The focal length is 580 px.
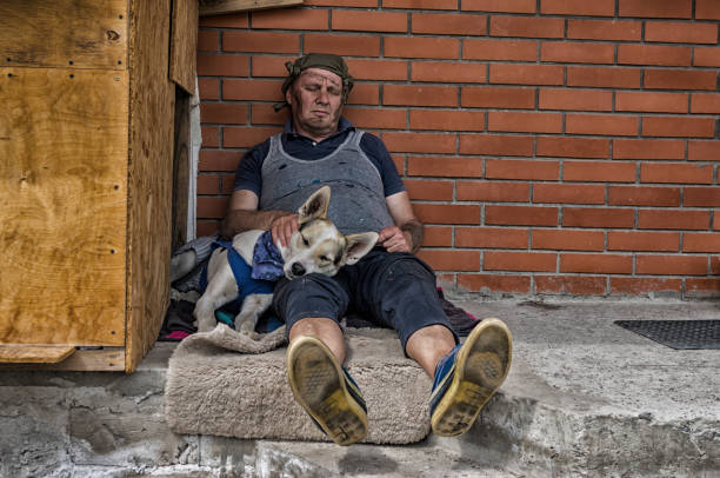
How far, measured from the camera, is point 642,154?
292 centimetres

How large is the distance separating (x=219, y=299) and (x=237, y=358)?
0.55 m

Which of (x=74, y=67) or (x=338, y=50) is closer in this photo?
(x=74, y=67)

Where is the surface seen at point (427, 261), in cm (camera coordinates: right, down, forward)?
(34, 12, 293)

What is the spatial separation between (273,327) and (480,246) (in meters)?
1.25

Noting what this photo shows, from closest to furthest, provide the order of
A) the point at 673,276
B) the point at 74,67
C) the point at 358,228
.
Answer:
the point at 74,67
the point at 358,228
the point at 673,276

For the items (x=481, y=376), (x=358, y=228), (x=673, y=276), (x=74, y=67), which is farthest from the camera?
(x=673, y=276)

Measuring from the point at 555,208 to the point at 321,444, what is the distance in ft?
5.96

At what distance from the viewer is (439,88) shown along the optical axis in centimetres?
289

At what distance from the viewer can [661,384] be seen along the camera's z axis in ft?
5.46

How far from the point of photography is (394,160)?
2.92 meters

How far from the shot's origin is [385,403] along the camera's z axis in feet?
5.58

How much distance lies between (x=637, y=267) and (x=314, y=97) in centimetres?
182

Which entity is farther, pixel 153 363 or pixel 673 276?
pixel 673 276

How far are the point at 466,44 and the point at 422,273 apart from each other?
1.35 m

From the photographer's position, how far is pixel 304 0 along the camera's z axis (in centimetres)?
281

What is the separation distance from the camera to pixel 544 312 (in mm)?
2662

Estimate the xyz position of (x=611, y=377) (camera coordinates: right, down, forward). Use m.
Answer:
(0.75, 0.41, 1.72)

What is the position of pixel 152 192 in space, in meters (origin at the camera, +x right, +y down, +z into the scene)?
(-0.68, -0.15, 1.89)

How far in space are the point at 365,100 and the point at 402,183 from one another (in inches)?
18.0

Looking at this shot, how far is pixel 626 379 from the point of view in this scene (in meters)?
1.70

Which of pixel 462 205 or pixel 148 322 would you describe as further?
pixel 462 205

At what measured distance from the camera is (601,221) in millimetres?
2936
